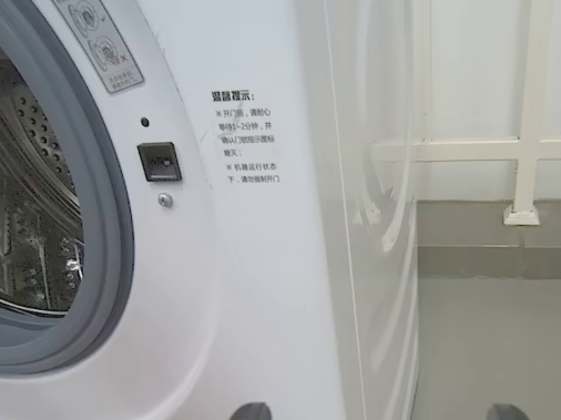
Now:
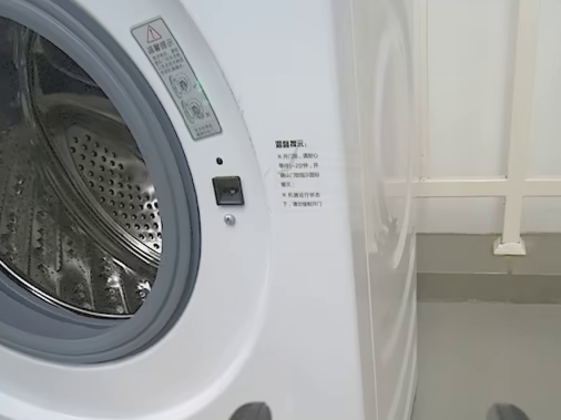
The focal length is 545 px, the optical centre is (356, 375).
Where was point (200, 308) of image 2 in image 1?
[140, 308]
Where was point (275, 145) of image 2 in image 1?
[212, 98]
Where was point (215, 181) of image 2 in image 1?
[142, 149]
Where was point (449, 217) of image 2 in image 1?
[454, 184]
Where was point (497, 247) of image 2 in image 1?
[507, 216]
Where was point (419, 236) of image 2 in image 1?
[420, 204]
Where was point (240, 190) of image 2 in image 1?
[174, 160]
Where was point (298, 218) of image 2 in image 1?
[250, 197]
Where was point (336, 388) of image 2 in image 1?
[312, 408]
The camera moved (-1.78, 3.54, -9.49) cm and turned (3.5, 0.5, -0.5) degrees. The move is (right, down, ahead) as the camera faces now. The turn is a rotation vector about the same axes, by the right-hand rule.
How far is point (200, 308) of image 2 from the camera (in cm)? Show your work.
In image 1: (140, 308)
Lens distortion: small
Corrected for the turn = (140, 308) rotated by (-3.5, -0.5, 0.5) degrees = (136, 340)
Parallax in x = 136 - 200 = -64 px
Pixels from centre = 136 - 356 = -220 px
Depth = (focal length * move right - pixels from centre * move ahead) / parallax = (545 * (-1.78) - (-220) * (-9.49)) / (-64) = (-970.1 - 2087.8) / (-64) = -3057.9 / (-64) = 47.8 cm
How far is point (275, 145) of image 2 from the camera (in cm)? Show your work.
In image 1: (212, 98)
Lens distortion: small
Corrected for the turn = (212, 98) rotated by (-3.5, -0.5, 0.5) degrees = (213, 137)
Parallax in x = 213 - 275 = -62 px
Pixels from centre = 213 - 356 = -143 px
Depth = (focal length * move right - pixels from centre * move ahead) / parallax = (545 * (-1.78) - (-143) * (-9.49)) / (-62) = (-970.1 - 1357.07) / (-62) = -2327.17 / (-62) = 37.5 cm
